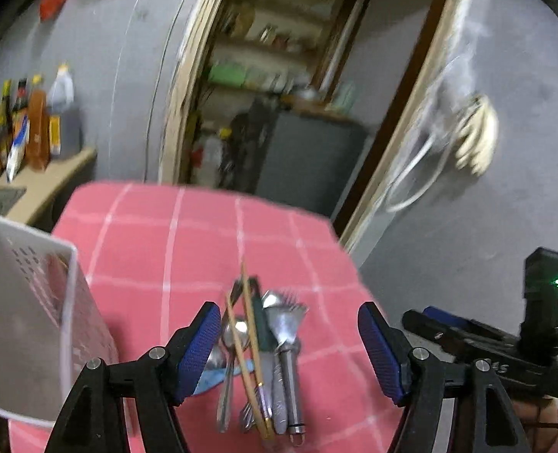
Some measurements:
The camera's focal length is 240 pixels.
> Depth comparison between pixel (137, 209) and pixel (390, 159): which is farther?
pixel (390, 159)
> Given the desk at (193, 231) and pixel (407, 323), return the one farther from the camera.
the desk at (193, 231)
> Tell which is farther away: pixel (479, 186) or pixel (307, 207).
pixel (307, 207)
